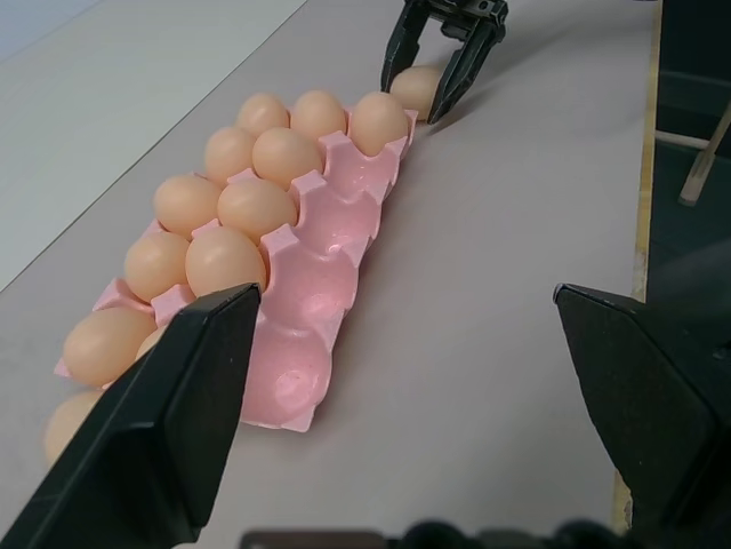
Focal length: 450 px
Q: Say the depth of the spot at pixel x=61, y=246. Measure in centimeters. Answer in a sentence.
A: The spot at pixel x=61, y=246 lies at roughly 31.5 cm from the camera.
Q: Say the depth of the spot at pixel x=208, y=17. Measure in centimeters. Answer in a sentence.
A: The spot at pixel x=208, y=17 lies at roughly 54.6 cm from the camera.
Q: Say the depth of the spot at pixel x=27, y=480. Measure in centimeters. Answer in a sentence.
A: The spot at pixel x=27, y=480 lies at roughly 20.9 cm from the camera.
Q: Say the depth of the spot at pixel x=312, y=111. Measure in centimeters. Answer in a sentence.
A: The spot at pixel x=312, y=111 lies at roughly 29.3 cm from the camera.
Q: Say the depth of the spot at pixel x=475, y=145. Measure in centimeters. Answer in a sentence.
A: The spot at pixel x=475, y=145 lies at roughly 30.2 cm from the camera.
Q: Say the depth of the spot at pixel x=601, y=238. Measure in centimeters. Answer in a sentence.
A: The spot at pixel x=601, y=238 lies at roughly 24.0 cm from the camera.
